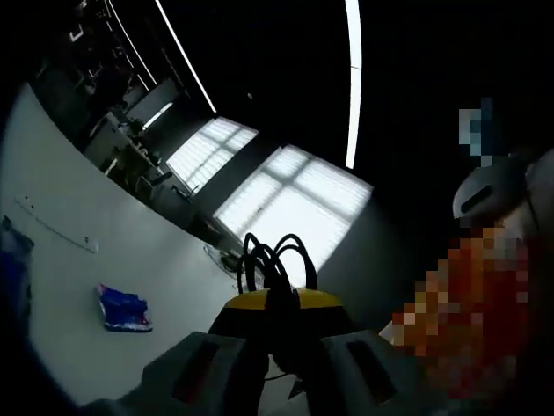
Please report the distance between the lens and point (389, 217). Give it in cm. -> Roughly 213.5cm
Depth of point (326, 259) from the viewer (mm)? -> Roughly 2112mm
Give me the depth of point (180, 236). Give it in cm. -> Roughly 110.5cm
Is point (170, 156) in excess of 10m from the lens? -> No
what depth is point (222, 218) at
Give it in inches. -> Roughly 109.5in
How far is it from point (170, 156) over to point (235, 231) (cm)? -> Roughly 284.3cm
